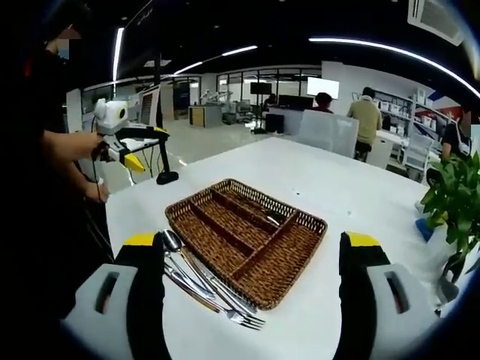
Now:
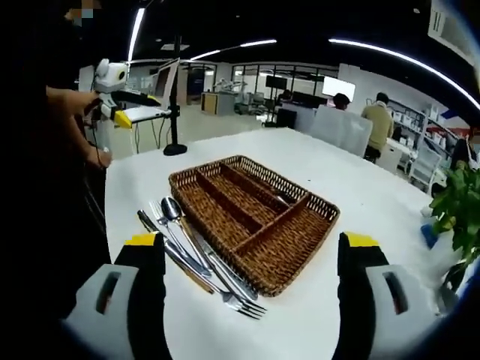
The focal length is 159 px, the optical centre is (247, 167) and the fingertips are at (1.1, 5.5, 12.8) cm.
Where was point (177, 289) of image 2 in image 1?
[186, 310]
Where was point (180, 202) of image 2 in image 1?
[178, 234]
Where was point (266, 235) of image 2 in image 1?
[259, 255]
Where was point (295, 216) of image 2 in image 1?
[286, 234]
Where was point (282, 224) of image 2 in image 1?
[273, 243]
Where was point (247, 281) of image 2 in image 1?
[246, 299]
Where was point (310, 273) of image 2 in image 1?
[303, 285]
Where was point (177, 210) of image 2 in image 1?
[177, 241]
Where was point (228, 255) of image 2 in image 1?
[226, 279]
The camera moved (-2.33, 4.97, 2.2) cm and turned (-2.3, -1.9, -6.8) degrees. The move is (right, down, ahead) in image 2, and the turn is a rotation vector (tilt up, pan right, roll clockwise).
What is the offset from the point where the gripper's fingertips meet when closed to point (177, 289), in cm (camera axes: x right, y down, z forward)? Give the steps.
Same point in image 1: (186, 310)
Lens distortion: too large to triangulate
Estimated depth: about 17.5 cm
Right of the camera: about -11.0 cm
Down from the camera: about 19.0 cm
Offset = (right, down, depth) - fingertips = (-11.0, 19.0, 17.5) - (1.1, 5.5, 12.8) = (-12.1, 13.5, 4.7) cm
Would closing now pinch that exact spot? no
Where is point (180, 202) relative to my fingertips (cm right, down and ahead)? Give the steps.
Same point in image 1: (178, 234)
Lens distortion: too large to triangulate
Estimated depth: about 33.2 cm
Right of the camera: about -15.3 cm
Down from the camera: about 8.0 cm
Offset = (right, down, depth) - fingertips = (-15.3, 8.0, 33.2) - (1.1, 5.5, 12.8) = (-16.4, 2.5, 20.4) cm
Would closing now pinch that exact spot? no
